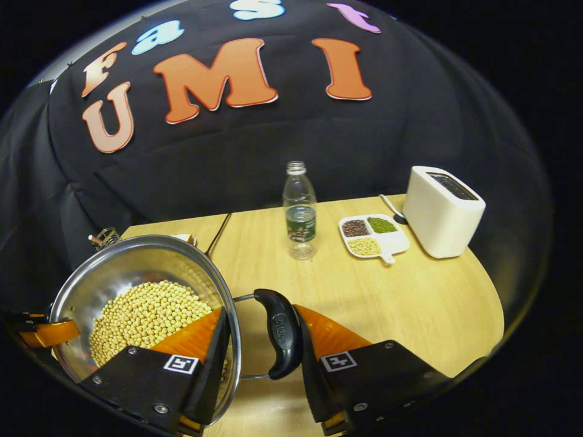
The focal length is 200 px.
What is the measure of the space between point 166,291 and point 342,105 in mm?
695

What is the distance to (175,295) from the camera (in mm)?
192

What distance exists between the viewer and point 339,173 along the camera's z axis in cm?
66.4

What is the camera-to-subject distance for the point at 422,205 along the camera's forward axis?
323 millimetres

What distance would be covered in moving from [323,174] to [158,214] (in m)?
0.67

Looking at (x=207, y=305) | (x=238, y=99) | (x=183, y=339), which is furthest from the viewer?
(x=238, y=99)

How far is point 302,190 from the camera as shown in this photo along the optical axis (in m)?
0.28

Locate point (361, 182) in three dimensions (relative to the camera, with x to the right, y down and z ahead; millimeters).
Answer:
(271, -154, 693)

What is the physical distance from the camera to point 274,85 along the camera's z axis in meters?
0.45

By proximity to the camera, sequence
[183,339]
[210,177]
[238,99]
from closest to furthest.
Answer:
[183,339], [238,99], [210,177]

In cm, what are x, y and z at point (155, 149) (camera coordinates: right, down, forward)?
(-45.2, -27.9, 50.5)

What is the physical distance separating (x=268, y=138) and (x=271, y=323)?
586 mm

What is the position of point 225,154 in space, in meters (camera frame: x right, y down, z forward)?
(-0.207, -0.239, 0.572)

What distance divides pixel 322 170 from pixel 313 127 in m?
0.17

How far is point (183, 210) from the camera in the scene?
0.66 meters

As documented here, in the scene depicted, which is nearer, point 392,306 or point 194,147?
point 392,306

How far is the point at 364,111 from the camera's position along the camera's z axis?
0.53 meters

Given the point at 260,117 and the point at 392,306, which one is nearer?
the point at 392,306

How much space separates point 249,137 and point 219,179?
0.20 m

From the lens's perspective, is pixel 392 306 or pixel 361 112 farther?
pixel 361 112

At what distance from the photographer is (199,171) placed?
59.1 cm

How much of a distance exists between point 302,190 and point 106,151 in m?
0.75

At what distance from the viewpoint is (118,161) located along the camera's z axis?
47.7 cm
